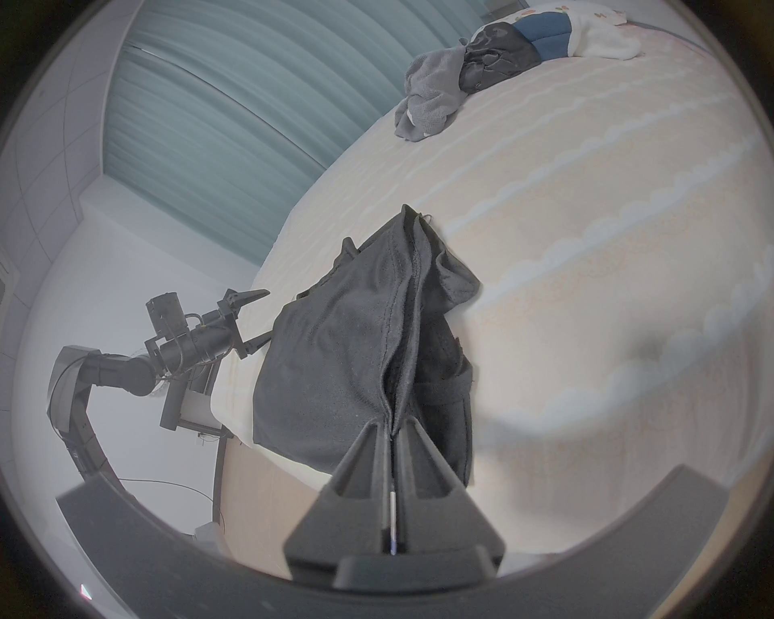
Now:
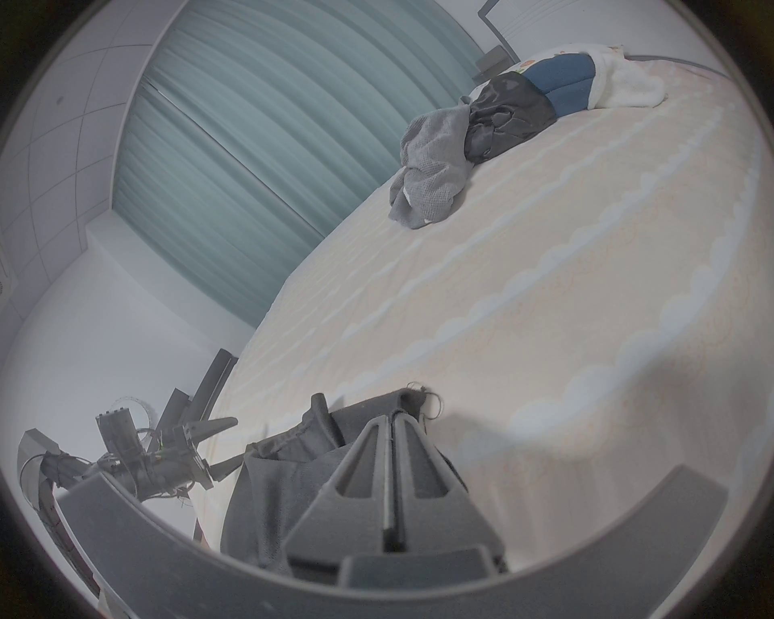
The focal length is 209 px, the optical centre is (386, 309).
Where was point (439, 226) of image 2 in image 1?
[435, 137]
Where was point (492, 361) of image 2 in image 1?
[459, 190]
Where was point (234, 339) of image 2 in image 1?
[241, 278]
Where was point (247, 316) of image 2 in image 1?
[252, 255]
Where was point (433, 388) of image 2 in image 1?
[425, 212]
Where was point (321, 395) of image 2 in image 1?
[349, 239]
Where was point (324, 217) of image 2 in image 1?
[326, 149]
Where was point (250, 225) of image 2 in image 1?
[251, 163]
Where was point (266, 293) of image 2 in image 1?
[270, 231]
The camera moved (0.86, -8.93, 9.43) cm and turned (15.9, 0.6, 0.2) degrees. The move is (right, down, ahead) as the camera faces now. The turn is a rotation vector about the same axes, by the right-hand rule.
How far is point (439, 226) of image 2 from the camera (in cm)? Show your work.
Match in image 1: (435, 137)
Lens distortion: too large to triangulate
Depth by eye: about 24.8 cm
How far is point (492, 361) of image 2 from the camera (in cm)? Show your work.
Match in image 1: (459, 190)
Lens distortion: too large to triangulate
Depth by eye: about 10.7 cm
